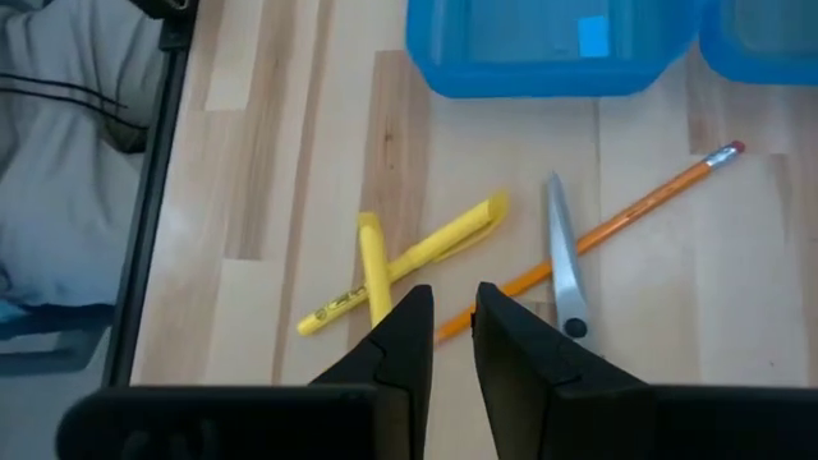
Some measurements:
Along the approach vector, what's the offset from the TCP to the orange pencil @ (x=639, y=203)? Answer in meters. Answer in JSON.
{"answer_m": 0.105}

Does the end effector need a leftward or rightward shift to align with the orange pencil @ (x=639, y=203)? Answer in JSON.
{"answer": "right"}

